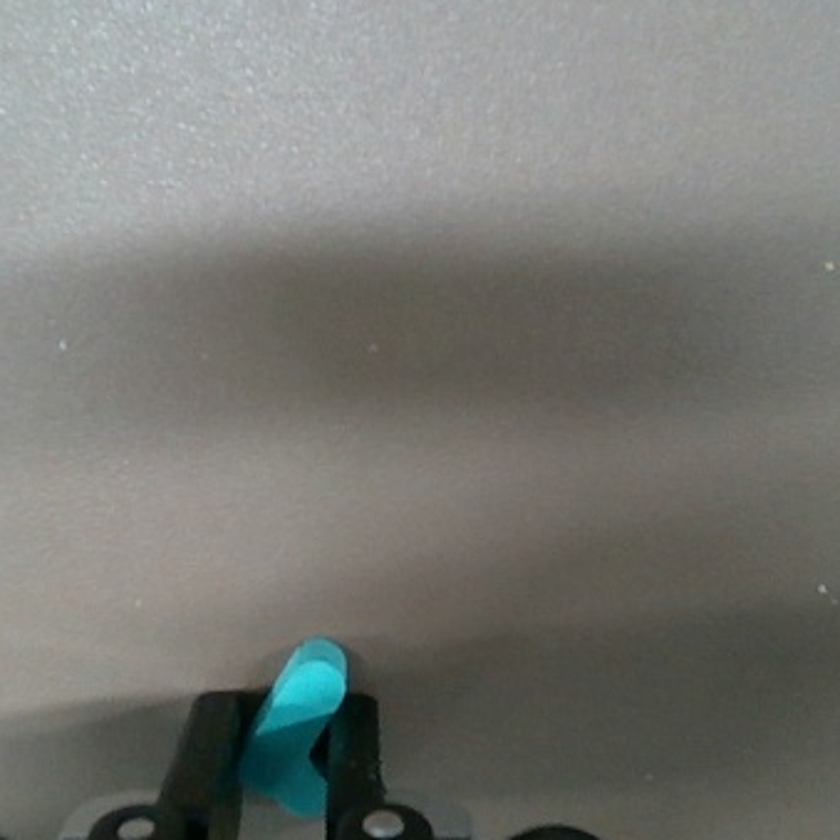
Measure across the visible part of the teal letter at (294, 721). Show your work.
Actual size ≈ 2.7 cm
Endpoints: (279, 802), (310, 639)
Apparent size = √((310 - 279)² + (802 - 639)²) = 166 px
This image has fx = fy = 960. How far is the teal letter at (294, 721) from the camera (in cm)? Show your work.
Depth = focal length × actual size / apparent size = 960 × 2.7 / 166 = 15.6 cm
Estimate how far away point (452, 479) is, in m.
0.149
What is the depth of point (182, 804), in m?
0.126
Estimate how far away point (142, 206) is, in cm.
14.0
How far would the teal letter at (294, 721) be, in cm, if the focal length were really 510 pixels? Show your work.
Depth = focal length × actual size / apparent size = 510 × 2.7 / 166 = 8.3 cm
